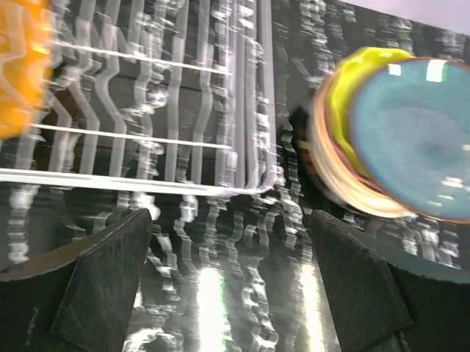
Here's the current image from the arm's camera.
**please estimate depth for the blue plate seen at (410,111)
I need it in inches. A rough figure will do.**
about 14 in

**In this wrist-cam shot, is the blue plate seen at (410,111) on the left or the right side of the fingers?**
right

**Which way is the yellow plate seen at (25,20) from the fingertips, left or right, and how far (inches)? A rough figure will do.**
8 in left

**Looking down the gripper's axis, how far ahead of the tips is the yellow plate seen at (25,20) (inches)? A rough figure will do.**
about 8 in

